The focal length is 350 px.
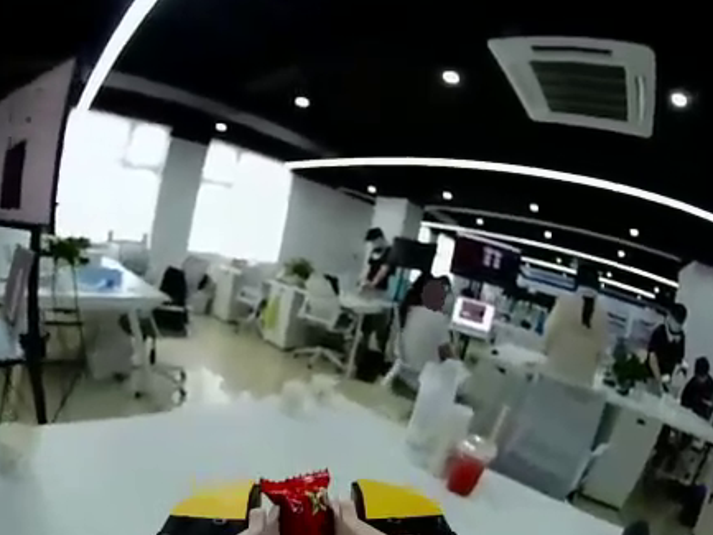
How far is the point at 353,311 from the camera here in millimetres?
3749

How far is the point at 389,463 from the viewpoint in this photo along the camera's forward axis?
2.406 ft

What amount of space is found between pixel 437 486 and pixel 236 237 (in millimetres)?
5261

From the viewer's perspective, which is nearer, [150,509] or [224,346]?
[150,509]

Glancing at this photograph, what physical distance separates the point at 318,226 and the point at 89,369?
4.820 metres

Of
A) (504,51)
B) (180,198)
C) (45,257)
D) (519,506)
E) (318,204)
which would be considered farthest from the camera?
(318,204)

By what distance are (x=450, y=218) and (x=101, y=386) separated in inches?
244.65

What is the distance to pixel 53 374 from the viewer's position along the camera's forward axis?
1870mm

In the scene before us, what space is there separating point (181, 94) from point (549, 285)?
6669 millimetres

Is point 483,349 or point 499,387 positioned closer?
point 499,387

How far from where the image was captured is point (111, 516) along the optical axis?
32.8 cm

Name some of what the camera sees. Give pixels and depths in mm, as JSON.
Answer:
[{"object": "red drink cup", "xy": [468, 469], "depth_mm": 636}, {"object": "small red wrapped candy", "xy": [305, 524], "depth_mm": 94}]

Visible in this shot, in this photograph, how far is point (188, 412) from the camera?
73.5 centimetres

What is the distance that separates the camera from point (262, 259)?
5.803 m

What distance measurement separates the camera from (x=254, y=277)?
15.484ft

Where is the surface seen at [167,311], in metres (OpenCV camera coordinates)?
(-1.257, 0.270, 2.070)

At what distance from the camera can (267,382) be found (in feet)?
9.505

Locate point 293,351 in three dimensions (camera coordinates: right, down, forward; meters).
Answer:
(-0.732, 0.988, 3.979)
